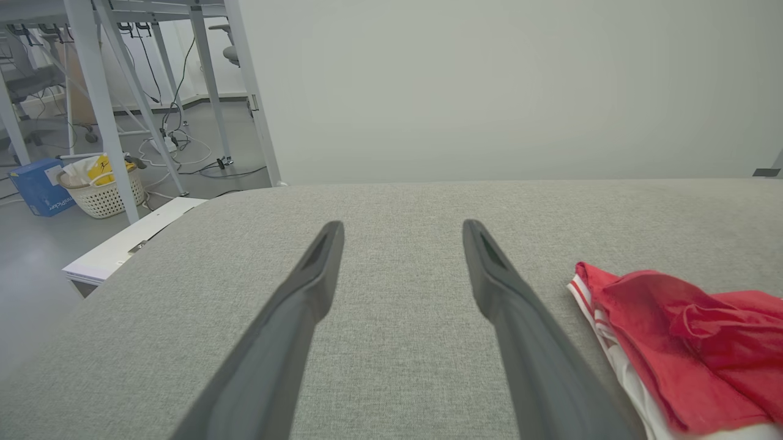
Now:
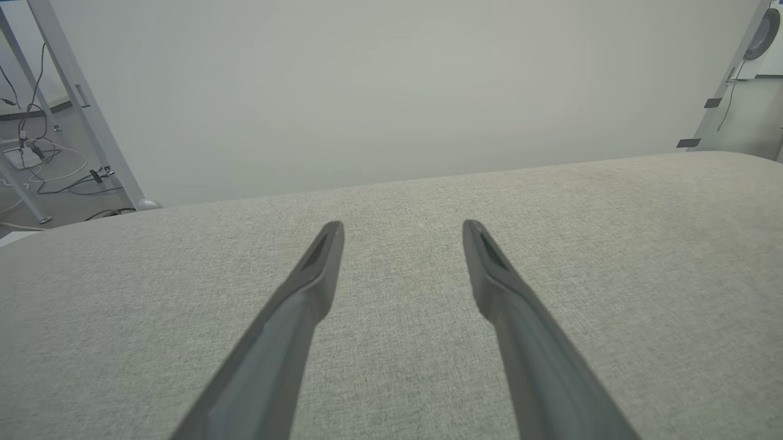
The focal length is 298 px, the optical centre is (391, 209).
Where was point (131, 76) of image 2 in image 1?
[291, 91]
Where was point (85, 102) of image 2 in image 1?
[256, 107]
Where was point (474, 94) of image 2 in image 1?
[551, 115]
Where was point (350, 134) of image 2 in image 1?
[442, 142]
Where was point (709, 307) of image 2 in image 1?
[712, 275]
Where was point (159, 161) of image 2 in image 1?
[297, 153]
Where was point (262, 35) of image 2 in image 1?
[387, 66]
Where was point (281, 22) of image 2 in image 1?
[402, 57]
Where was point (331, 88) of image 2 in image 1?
[432, 106]
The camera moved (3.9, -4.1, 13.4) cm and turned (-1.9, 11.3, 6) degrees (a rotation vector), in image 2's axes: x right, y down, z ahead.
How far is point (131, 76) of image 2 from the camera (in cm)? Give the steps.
Same point in image 1: (291, 91)
Lens distortion: too large to triangulate
Depth by eye ~ 44.3 cm
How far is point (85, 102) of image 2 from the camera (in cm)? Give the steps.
Same point in image 1: (256, 107)
Lens distortion: too large to triangulate
Depth by eye ~ 45.6 cm
